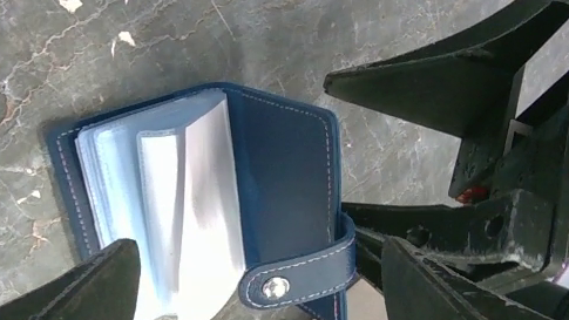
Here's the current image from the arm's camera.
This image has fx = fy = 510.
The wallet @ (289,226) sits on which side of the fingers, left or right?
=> Right.
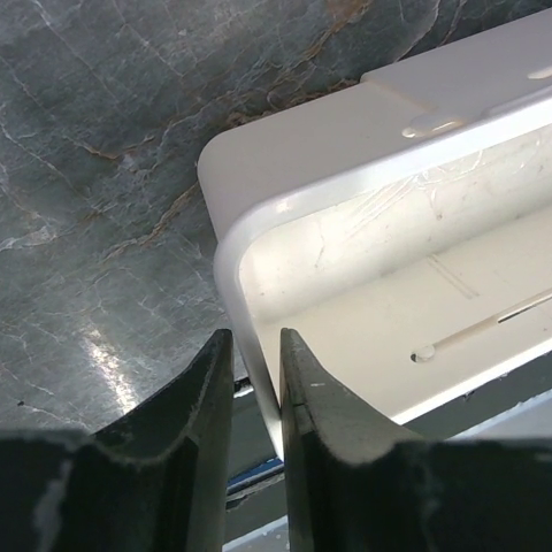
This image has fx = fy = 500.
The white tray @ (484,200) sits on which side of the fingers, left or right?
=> Right.
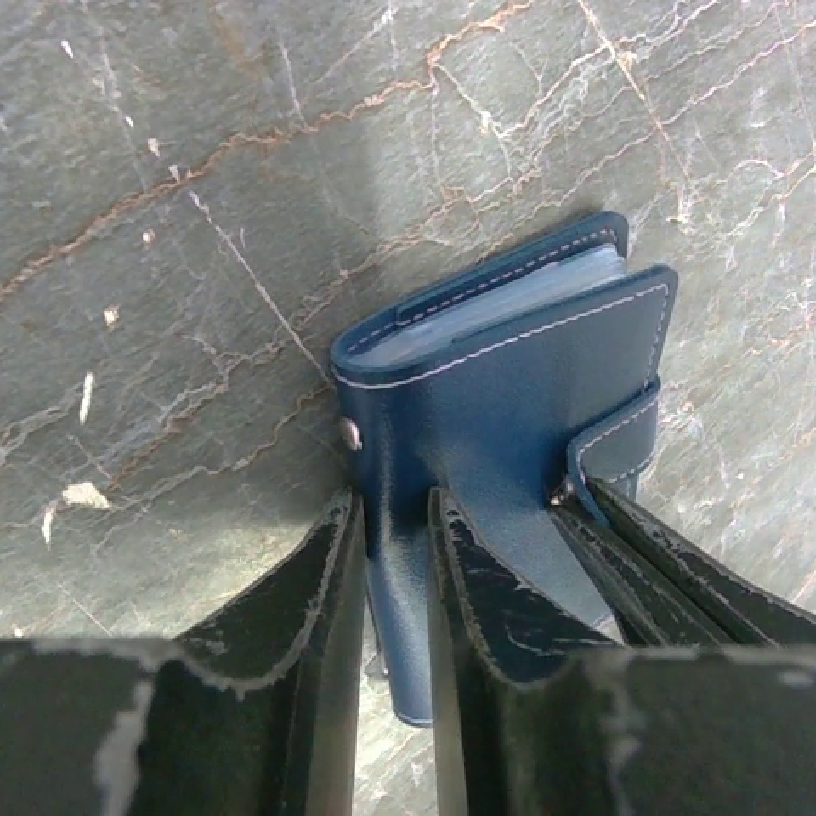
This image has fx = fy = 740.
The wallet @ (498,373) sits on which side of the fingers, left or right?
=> Right.
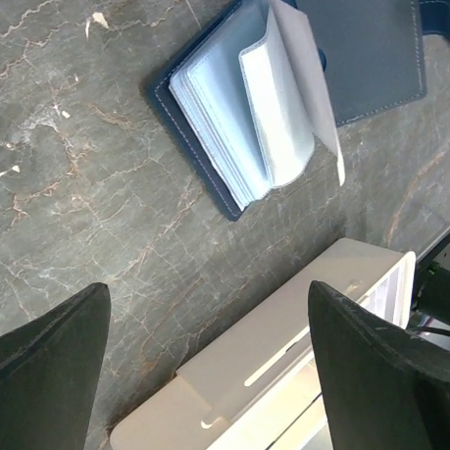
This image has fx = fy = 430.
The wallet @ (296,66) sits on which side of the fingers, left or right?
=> Right.
